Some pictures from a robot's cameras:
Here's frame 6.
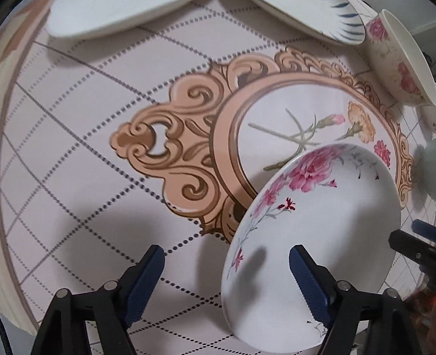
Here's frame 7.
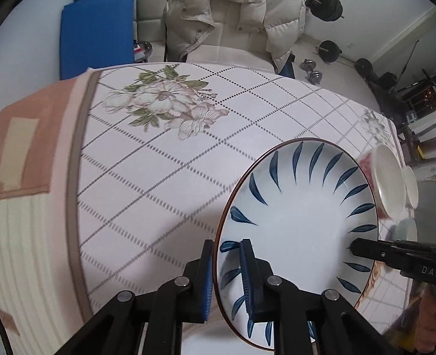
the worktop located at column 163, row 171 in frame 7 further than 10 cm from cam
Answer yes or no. yes
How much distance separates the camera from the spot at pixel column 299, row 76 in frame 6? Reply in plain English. In camera coordinates, the spot at pixel column 299, row 76 in frame 6 has a depth of 14.7 cm.
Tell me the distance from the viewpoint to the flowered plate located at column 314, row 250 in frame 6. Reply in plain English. The depth of the flowered plate located at column 314, row 250 in frame 6 is 14.9 cm.
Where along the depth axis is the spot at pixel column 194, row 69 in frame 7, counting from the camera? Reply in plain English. Seen from the camera, the spot at pixel column 194, row 69 in frame 7 lies at a depth of 29.3 cm.
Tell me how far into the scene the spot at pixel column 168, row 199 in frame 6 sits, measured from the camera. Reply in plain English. The camera sees the spot at pixel column 168, row 199 in frame 6 at a depth of 13.5 cm.
